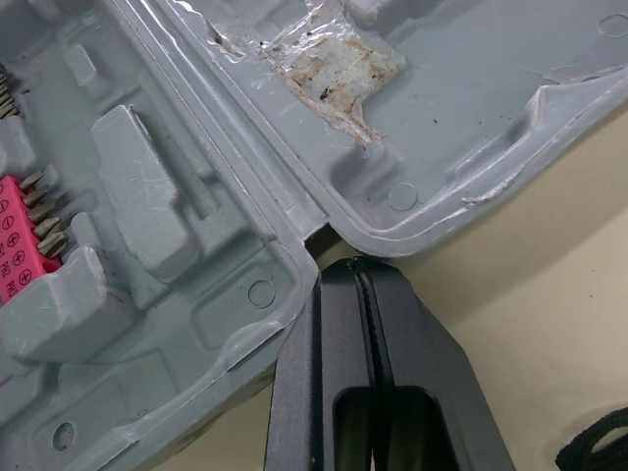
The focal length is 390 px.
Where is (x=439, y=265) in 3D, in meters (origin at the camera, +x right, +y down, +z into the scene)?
(0.030, 0.007, 0.095)

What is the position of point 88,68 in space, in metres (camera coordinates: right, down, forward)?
(-0.085, -0.062, 0.141)

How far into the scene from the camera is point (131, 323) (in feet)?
0.36

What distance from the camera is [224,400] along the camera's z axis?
86 mm

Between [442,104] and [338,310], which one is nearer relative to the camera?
[338,310]

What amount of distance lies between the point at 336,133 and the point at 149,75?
2.88 inches

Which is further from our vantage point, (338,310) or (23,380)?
(23,380)

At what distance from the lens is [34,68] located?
6.22 inches

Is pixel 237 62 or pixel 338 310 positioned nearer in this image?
pixel 338 310

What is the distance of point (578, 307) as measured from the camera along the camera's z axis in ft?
0.28

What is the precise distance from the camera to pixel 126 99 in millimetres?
135

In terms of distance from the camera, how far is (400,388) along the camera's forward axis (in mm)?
57

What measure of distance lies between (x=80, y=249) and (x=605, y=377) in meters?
0.14

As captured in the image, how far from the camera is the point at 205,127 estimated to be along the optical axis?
10.5cm

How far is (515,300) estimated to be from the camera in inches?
3.51

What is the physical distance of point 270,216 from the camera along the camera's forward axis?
0.301 feet

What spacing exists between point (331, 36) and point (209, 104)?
4.4 cm

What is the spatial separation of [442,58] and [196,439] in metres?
0.12

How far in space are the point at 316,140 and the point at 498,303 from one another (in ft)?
0.19

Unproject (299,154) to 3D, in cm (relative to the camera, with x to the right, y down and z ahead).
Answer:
(-0.4, -2.0, 9.6)
